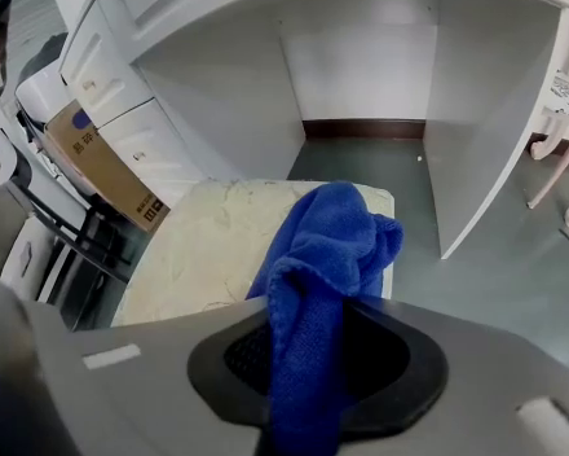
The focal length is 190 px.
**What is the direct line distance between the cloth at (330, 245) and the seat at (199, 245)? Tell me briefly.**
roughly 13.0 cm

**Checking: how far is the seat at (199, 245) from my camera right now? Tell me briefly.**
Estimated at 18.0 cm.

**I need to know if the spot at (154, 128) is closer than 60 cm to the camera.**
yes

**What depth does the camera see the cloth at (330, 245) at? Tell me briefly.**
That's 9.7 cm.

**How far off is the spot at (331, 114) from whoever took this picture? Tell me briefly.**
Roughly 79.3 cm.

**Find the distance between the spot at (331, 114) and the spot at (340, 42). Tell me briefly.**
Just about 33.1 cm.

**Check whether the distance from the camera to the spot at (366, 312) exceeds 4 cm.**
yes

